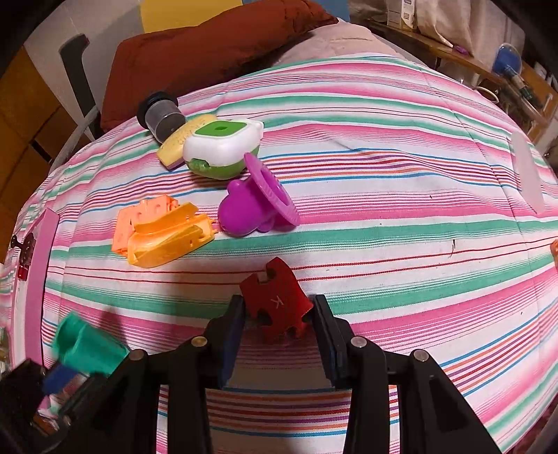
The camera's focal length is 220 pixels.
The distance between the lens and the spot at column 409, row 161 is 159 millimeters.
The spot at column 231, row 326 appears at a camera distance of 89 millimeters.
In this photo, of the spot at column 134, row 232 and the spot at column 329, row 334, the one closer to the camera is the spot at column 329, row 334.
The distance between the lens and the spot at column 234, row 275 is 140 millimeters.
